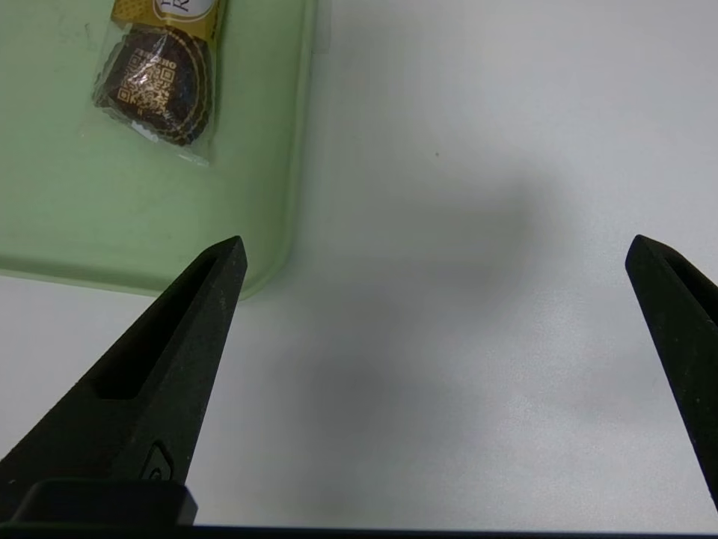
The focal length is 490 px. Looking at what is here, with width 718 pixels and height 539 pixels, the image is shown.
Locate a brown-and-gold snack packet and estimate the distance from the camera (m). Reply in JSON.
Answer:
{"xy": [161, 83], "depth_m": 0.189}

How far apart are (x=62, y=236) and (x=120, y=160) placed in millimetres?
47

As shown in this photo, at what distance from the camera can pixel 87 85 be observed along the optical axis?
0.230m

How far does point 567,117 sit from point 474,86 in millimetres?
40

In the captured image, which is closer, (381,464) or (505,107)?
(505,107)

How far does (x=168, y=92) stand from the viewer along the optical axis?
190 millimetres

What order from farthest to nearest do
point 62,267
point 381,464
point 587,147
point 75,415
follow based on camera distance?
point 62,267 > point 381,464 > point 587,147 > point 75,415

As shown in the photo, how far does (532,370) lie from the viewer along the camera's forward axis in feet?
0.656

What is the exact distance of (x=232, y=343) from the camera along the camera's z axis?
0.226m

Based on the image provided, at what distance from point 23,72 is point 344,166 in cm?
15.9

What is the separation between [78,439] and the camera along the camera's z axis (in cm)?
6.5

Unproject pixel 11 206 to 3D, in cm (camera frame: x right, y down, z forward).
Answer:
(-16.5, -3.0, 24.2)

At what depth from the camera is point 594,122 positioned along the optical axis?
189 mm

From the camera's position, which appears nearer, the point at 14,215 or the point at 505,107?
the point at 505,107

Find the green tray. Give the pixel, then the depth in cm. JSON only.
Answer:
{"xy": [1, 186], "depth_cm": 24.3}

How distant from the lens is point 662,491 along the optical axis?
192 mm

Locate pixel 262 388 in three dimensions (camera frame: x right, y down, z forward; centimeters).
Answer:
(-4.4, 5.5, 22.5)

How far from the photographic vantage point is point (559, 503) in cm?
20.1

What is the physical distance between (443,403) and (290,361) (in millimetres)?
71
